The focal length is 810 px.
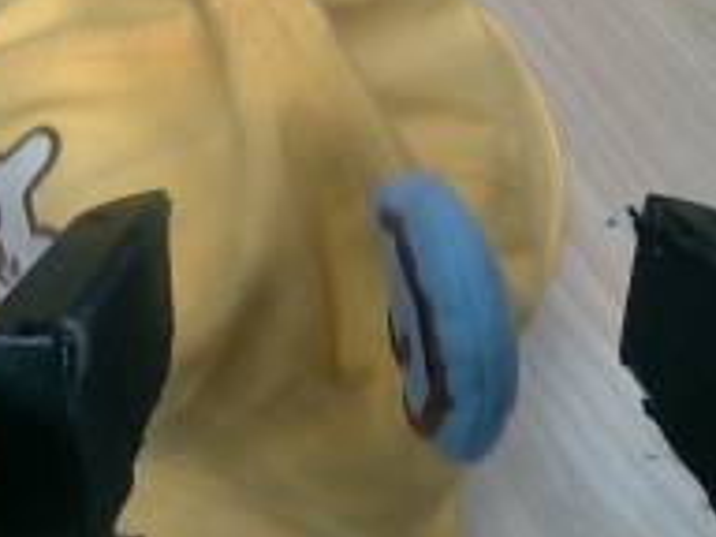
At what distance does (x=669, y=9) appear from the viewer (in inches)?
12.15

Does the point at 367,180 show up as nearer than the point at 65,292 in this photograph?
No

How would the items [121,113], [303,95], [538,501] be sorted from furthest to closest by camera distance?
1. [538,501]
2. [121,113]
3. [303,95]

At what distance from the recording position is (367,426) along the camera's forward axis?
166 millimetres

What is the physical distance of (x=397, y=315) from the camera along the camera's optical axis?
0.12 metres

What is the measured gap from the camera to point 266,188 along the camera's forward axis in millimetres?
129

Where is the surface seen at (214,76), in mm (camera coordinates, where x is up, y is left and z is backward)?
(37, 28, -152)

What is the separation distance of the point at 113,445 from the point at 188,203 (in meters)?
0.07

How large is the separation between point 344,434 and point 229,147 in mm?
65

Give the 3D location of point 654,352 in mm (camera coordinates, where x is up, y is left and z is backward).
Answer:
(-10, -34, -97)

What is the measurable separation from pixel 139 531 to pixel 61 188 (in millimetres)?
110

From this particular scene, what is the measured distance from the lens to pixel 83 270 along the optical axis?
0.08m

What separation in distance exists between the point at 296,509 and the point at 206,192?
9.2cm

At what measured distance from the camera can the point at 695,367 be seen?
8.9cm

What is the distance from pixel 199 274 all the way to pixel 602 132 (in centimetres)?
19.7

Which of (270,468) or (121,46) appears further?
(270,468)

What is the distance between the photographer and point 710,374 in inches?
3.38

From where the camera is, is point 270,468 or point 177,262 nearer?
point 177,262

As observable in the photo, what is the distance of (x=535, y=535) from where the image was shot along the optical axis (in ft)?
0.84

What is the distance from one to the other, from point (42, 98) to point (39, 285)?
0.10 meters

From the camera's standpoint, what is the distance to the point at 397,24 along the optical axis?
0.577 feet

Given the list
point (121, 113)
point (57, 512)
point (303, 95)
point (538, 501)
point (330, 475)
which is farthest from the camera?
point (538, 501)

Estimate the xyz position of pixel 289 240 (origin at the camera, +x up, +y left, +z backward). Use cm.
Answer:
(0.5, 1.2, -13.3)
